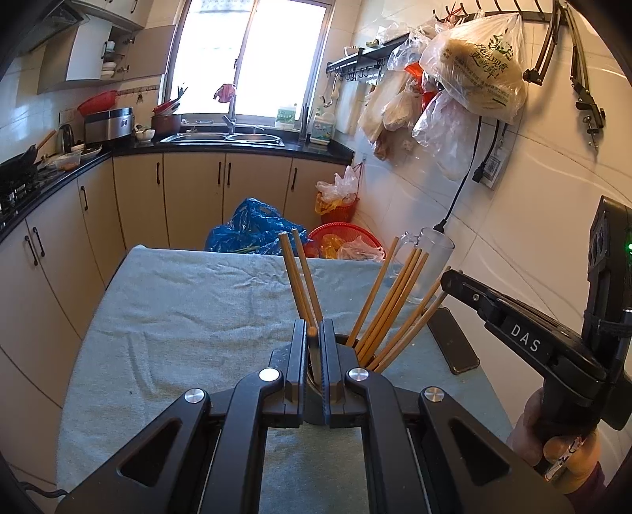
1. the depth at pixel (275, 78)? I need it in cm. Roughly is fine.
141
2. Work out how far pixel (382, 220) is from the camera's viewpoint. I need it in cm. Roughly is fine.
101
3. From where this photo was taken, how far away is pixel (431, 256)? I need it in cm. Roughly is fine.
44
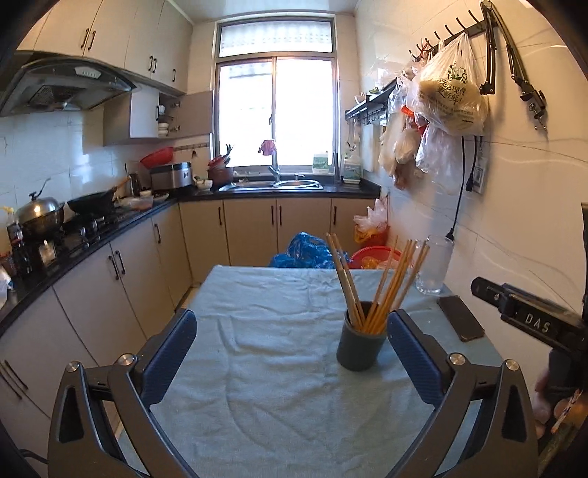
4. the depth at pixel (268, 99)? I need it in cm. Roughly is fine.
177
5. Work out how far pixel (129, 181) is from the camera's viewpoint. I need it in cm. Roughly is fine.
139
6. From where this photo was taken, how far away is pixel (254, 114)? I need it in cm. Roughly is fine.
182
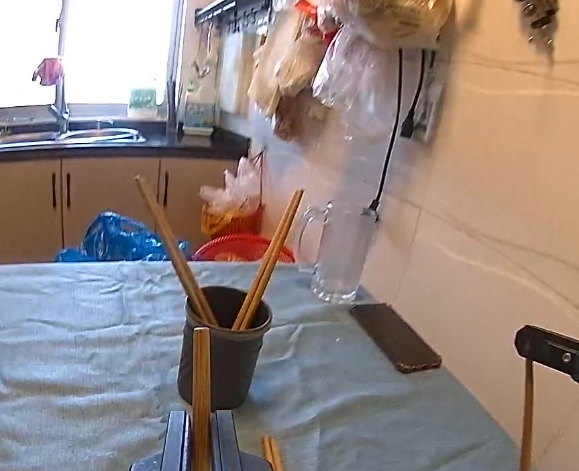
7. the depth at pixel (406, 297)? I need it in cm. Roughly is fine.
82
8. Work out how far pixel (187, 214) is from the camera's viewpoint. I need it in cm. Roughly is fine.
159
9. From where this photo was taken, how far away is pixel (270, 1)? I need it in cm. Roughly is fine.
135
